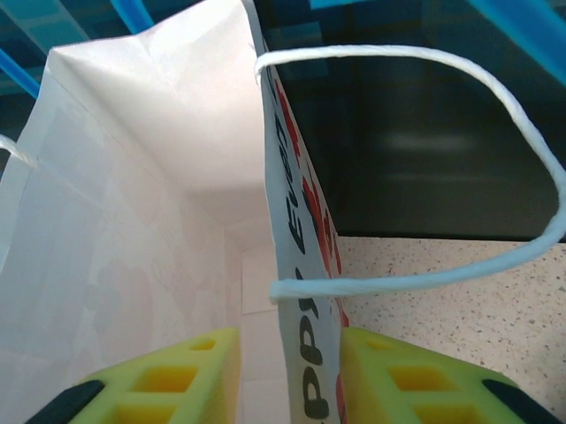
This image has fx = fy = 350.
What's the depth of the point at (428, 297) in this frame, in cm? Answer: It's about 31.9 cm away.
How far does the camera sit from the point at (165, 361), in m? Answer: Around 0.072 m.
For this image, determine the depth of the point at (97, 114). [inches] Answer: Around 7.2 in.
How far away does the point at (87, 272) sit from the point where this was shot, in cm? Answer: Somewhere near 16.3 cm.
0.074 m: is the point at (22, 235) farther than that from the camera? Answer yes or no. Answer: yes
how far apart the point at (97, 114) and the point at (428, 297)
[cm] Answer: That's roughly 29.9 cm.
